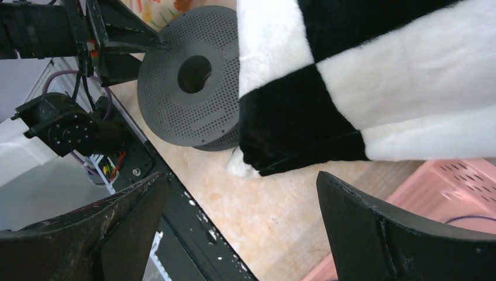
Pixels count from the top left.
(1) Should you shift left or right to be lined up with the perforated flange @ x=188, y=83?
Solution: left
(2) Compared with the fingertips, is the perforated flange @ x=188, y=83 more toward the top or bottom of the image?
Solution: top
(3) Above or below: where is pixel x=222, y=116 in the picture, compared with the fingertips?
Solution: above
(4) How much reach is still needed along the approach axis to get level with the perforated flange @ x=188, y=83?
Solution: approximately 22.0 cm
